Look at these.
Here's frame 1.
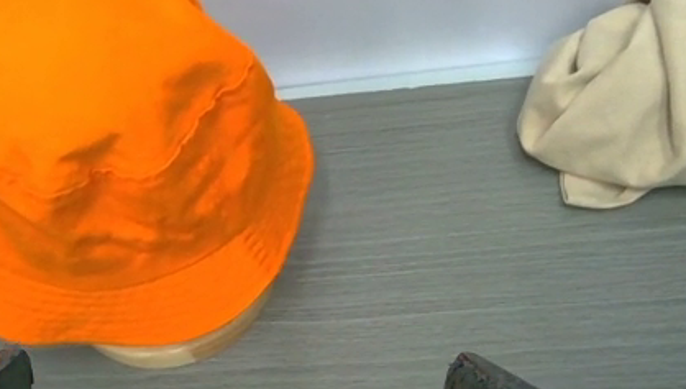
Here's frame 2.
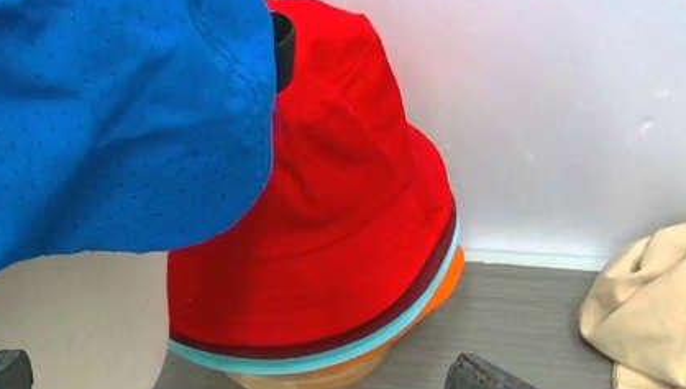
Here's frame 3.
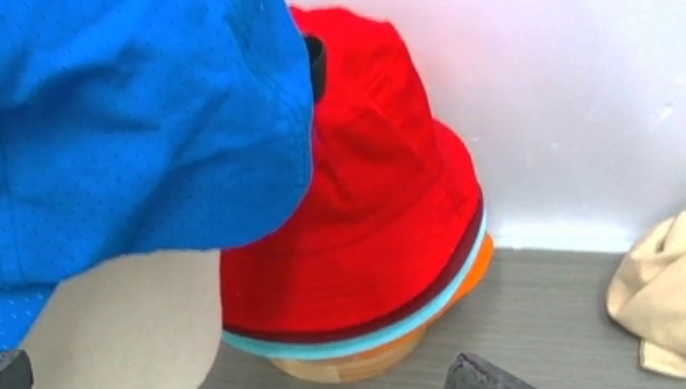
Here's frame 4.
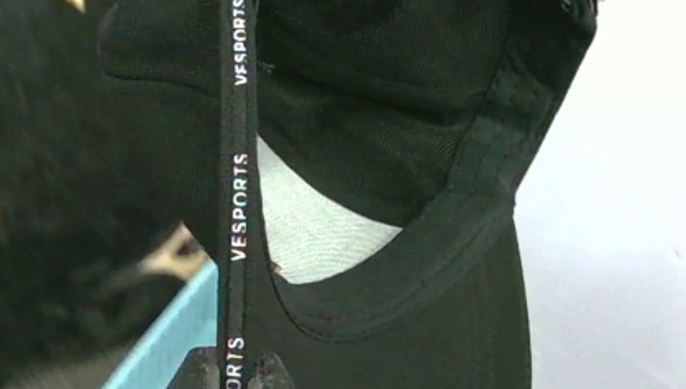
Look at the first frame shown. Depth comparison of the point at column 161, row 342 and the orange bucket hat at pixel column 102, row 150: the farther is the point at column 161, row 342.
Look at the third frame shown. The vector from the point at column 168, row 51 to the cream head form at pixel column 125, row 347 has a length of 14.2 cm.
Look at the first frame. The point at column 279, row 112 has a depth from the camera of 42.1 cm.
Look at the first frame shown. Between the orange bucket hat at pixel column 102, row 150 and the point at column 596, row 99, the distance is 32.3 cm.
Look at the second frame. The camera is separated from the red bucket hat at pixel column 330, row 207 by 40.2 cm.
